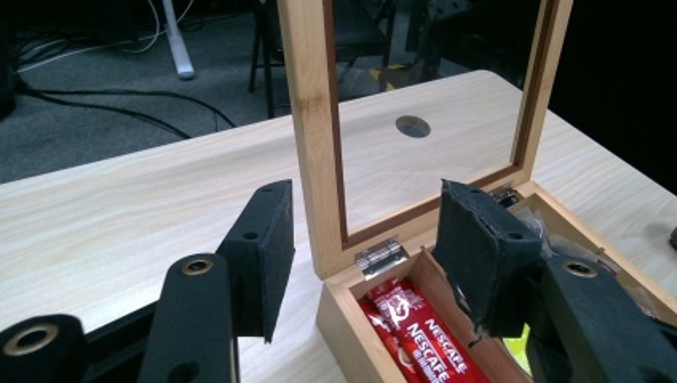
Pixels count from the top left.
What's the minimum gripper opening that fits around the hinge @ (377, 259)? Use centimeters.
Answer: 1.8 centimeters.
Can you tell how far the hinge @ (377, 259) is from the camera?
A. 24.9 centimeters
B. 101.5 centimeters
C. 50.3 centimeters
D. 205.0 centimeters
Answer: A. 24.9 centimeters
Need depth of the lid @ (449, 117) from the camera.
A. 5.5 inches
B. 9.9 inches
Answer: B. 9.9 inches
